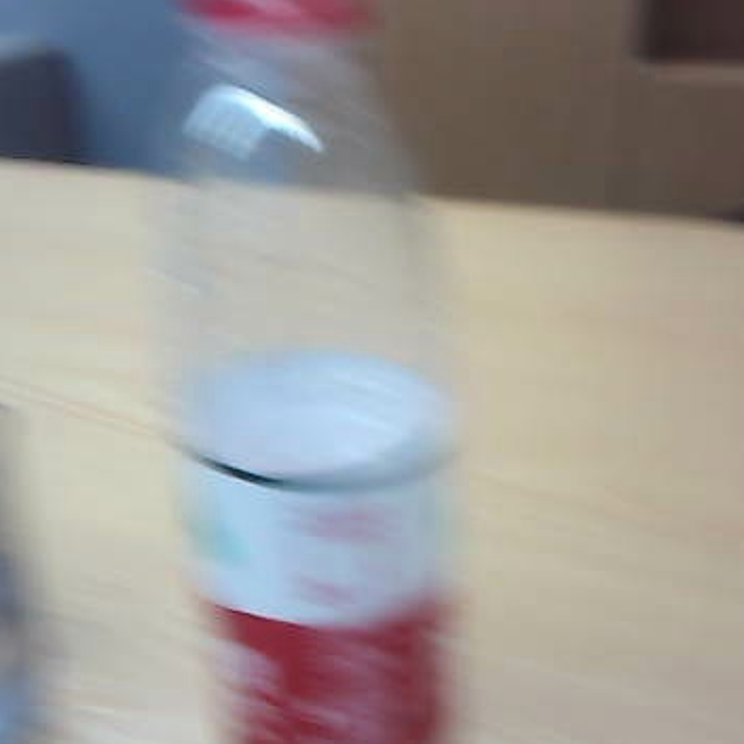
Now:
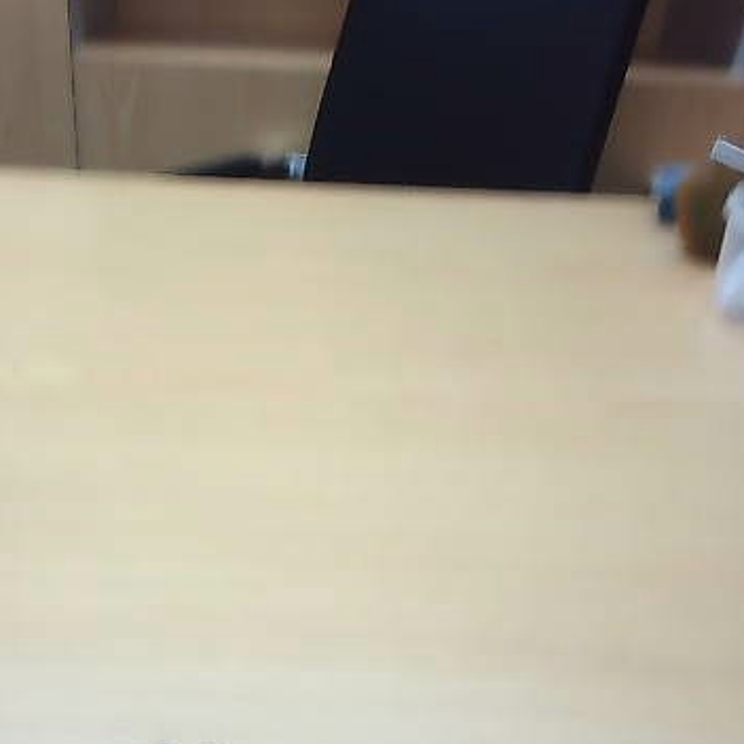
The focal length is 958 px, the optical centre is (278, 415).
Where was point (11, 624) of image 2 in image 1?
out of view
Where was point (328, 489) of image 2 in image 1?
out of view
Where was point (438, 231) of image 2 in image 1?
out of view
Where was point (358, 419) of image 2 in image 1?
out of view
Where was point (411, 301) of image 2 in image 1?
out of view
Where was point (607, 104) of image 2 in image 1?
out of view
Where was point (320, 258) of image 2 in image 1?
out of view
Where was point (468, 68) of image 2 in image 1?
out of view
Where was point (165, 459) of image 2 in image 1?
out of view
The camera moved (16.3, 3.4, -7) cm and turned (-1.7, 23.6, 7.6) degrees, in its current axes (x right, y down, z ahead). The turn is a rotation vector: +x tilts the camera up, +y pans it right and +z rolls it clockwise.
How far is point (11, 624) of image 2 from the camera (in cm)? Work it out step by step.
Same point in image 1: out of view, so can't triangulate
Depth ≈ 35.4 cm
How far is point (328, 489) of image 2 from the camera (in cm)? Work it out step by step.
Same point in image 1: out of view, so can't triangulate
Depth ≈ 45.1 cm
